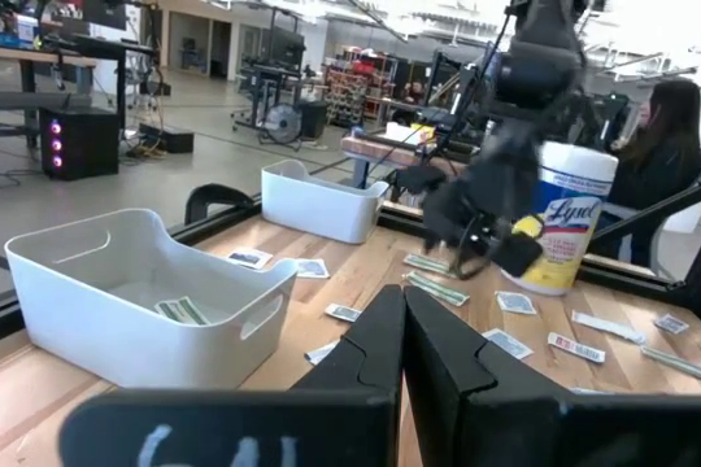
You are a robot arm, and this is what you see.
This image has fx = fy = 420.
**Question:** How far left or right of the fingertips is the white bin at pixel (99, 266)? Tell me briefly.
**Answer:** I'd say 26.5 cm to the left.

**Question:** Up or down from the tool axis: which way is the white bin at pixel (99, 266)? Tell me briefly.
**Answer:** The gripper should go down.

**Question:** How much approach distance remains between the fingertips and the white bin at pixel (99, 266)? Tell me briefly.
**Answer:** Around 26.2 cm to go.

